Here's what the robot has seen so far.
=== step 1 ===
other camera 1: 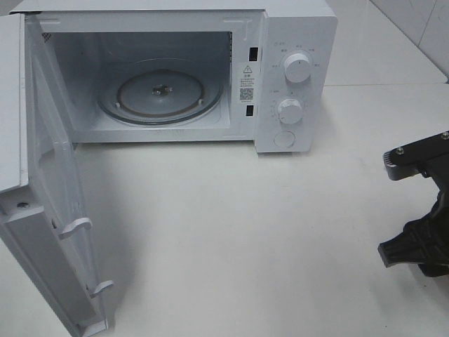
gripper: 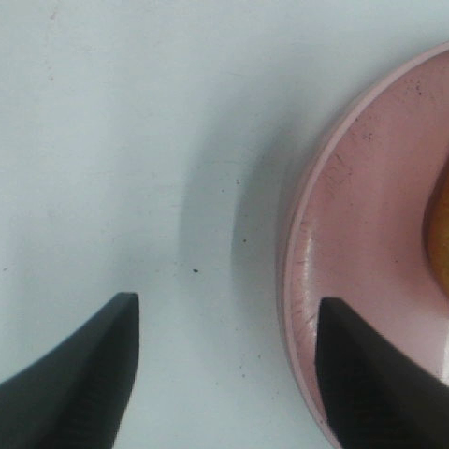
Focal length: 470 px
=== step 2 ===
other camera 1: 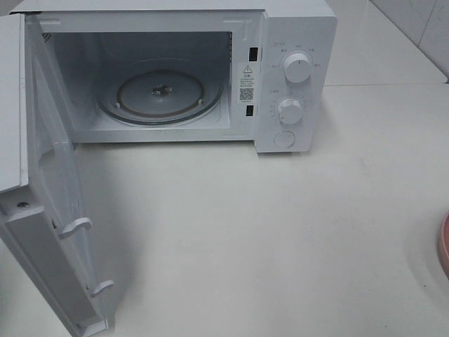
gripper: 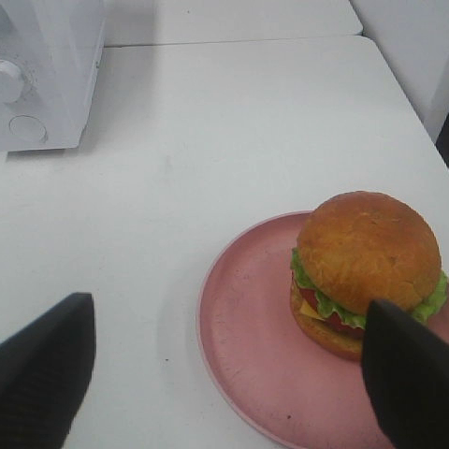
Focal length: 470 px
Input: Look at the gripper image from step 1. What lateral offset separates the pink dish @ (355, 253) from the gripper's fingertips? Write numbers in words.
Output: fifty-four millimetres to the right
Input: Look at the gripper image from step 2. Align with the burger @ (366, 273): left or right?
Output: right
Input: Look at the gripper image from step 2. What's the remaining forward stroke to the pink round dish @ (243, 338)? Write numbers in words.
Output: two hundred three millimetres
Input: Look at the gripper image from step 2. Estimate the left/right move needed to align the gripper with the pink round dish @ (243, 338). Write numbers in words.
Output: twelve millimetres to the right
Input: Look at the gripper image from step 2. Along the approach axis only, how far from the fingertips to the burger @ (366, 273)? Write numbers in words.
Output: one hundred sixty-nine millimetres
